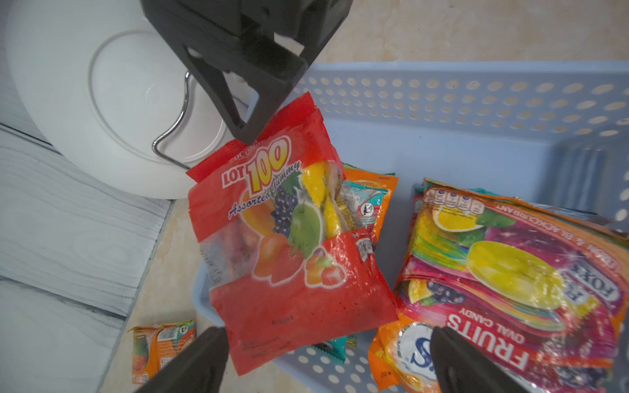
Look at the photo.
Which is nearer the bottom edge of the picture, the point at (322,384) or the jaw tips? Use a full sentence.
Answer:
The point at (322,384) is closer to the bottom edge than the jaw tips.
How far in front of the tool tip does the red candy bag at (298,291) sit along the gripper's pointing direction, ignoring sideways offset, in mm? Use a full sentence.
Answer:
Along the tool axis, the red candy bag at (298,291) sits beyond the tool tip by 38 millimeters.
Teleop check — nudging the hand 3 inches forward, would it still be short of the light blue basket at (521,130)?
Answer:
yes
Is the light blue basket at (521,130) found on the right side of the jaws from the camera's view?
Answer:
yes
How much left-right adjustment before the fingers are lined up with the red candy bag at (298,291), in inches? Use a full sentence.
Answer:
Taken left-right from the claw, the red candy bag at (298,291) is located 0.6 inches to the left.
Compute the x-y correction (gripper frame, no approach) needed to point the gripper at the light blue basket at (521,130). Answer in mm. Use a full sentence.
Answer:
The alignment correction needed for the light blue basket at (521,130) in gripper coordinates is 173 millimeters to the right and 58 millimeters up.
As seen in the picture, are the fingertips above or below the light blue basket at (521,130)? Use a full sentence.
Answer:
In the picture, the fingertips are below the light blue basket at (521,130).
